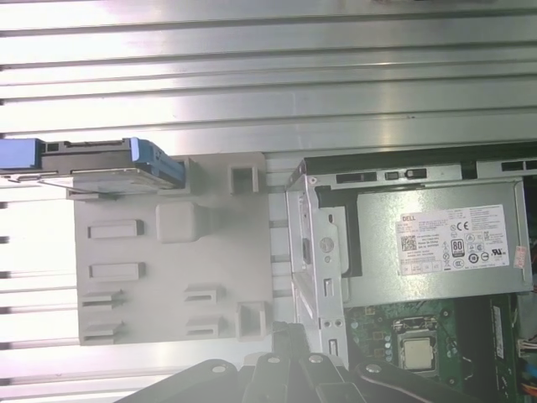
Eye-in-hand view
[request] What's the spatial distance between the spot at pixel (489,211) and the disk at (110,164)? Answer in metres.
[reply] 0.263 m
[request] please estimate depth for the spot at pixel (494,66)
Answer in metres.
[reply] 0.394 m
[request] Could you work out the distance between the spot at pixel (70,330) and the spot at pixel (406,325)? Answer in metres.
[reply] 0.376 m
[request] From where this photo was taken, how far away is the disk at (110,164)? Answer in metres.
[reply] 0.226 m
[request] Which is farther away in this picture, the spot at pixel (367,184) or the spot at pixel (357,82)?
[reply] The spot at pixel (357,82)
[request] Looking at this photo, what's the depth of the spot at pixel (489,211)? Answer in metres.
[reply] 0.227 m
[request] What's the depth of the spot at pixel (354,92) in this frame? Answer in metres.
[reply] 0.390 m
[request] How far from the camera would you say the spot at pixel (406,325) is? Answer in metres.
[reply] 0.358 m
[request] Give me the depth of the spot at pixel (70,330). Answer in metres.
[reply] 0.372 m
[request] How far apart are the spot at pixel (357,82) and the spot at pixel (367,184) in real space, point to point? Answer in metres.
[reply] 0.221 m
